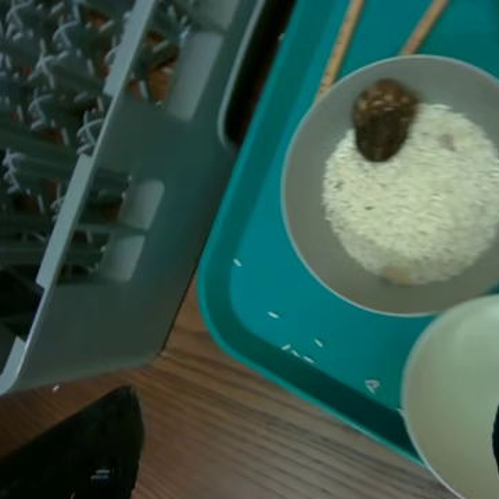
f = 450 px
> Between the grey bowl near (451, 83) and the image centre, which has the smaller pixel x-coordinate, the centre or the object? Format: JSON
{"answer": "the centre"}
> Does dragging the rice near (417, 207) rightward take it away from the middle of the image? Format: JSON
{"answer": "yes"}
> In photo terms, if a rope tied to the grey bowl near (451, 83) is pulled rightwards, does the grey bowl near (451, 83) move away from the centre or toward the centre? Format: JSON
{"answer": "away from the centre"}
